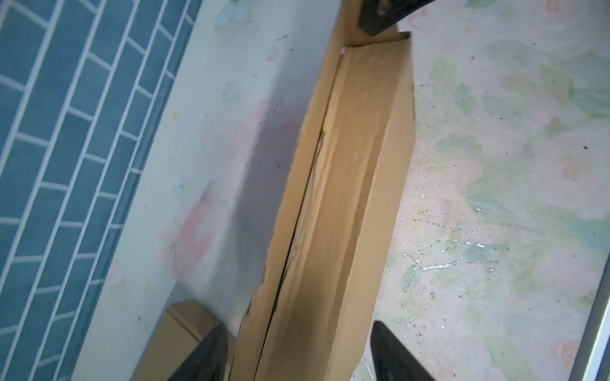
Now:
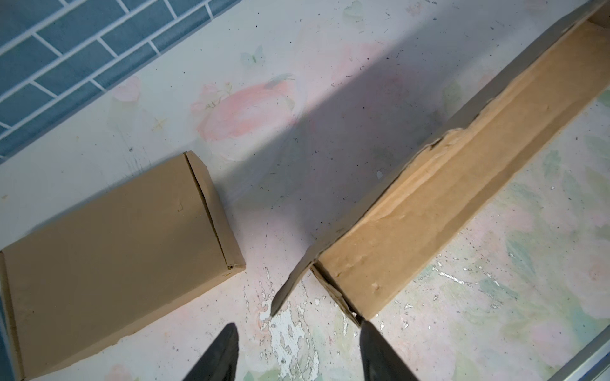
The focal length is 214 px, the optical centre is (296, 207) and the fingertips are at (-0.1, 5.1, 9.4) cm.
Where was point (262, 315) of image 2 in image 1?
out of view
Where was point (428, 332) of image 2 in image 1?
[444, 332]
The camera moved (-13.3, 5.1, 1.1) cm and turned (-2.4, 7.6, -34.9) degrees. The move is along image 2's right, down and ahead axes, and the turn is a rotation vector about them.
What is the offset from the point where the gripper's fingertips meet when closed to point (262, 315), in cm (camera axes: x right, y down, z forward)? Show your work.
Match in image 1: out of view, so can't triangulate
Depth by eye ~ 29.3 cm
Right of the camera ~ -4.6 cm
Down from the camera ~ 13.7 cm
Offset = (right, down, depth) - fingertips = (-4.6, 13.7, 29.3) - (-0.1, 5.1, 9.4) = (-4.5, 8.6, 19.9) cm
Would the fingertips close on that exact spot? no
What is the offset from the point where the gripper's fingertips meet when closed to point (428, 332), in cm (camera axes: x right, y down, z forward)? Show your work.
Match in image 1: (444, 332)
Lens distortion: small
Corrected for the turn = (444, 332) rotated by (2.4, -7.6, 34.9) degrees = (319, 363)
Parallax in x = 319 - 428 = -109 px
Pixels from centre = 319 - 296 = 23 px
Depth = (focal length * move right - pixels from centre * move ahead) / parallax = (214 * (-13.3) - 23 * 1.1) / (-109) = (-2846.2 - 25.3) / (-109) = -2871.5 / (-109) = 26.3 cm
Right of the camera ~ 16.3 cm
Down from the camera ~ 14.2 cm
Offset = (right, down, depth) - fingertips = (16.3, 14.2, 26.3) - (-0.1, 5.1, 9.4) = (16.4, 9.1, 16.9) cm
Would the fingertips close on that exact spot? no
